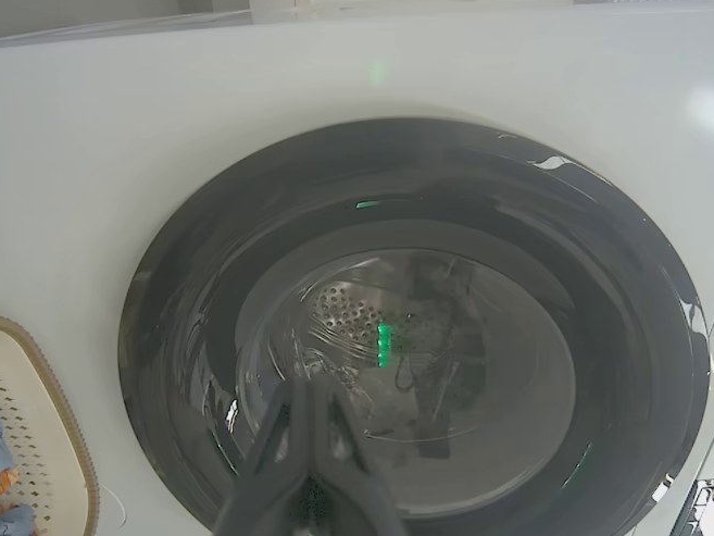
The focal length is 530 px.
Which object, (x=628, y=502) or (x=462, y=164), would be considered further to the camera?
(x=628, y=502)

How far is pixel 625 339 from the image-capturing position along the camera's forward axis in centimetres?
39.2

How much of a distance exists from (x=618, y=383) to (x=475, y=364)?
111mm

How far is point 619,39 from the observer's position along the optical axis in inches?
12.81

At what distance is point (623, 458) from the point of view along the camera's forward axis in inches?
17.18

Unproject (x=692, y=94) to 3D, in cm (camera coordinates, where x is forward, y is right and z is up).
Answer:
(33.6, 20.0, 10.4)

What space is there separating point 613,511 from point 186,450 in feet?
1.211

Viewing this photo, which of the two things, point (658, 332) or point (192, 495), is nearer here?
point (658, 332)

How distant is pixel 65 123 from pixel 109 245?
9.3 centimetres

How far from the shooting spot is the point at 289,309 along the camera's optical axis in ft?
1.436

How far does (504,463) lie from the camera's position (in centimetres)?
49.3

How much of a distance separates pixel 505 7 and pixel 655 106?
0.110 m

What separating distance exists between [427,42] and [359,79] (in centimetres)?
4.6

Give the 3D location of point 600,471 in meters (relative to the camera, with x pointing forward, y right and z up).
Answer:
(0.448, 0.200, -0.168)

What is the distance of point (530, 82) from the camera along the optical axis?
1.112ft

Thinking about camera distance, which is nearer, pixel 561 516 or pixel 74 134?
pixel 74 134

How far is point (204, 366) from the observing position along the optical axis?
1.408ft

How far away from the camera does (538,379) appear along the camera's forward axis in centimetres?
45.2

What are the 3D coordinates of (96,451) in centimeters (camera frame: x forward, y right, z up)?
(52.3, -26.4, -18.7)

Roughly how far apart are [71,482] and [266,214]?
14.48 inches

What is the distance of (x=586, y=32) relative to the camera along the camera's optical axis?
32.5 centimetres
